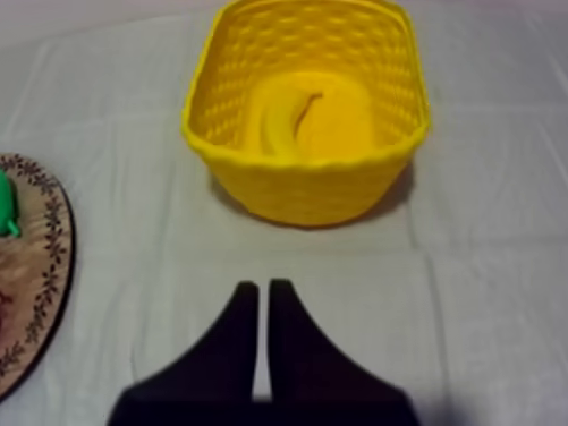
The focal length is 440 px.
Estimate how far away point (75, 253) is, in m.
0.38
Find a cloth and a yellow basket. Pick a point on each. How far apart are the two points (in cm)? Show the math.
Cloth: at (523, 296), depth ≈ 32.6 cm
Yellow basket: at (307, 181), depth ≈ 29.4 cm
Difference across the image ≈ 20.7 cm
Depth difference = 32.6 - 29.4 = 3.2 cm
Straight-line distance = √(difference across the image² + depth difference²) = √(20.7² + 3.2²) = 20.9 cm
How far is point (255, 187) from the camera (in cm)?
31.3
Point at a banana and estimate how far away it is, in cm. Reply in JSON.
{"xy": [279, 122], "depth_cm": 42.9}
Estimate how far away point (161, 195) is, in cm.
40.1
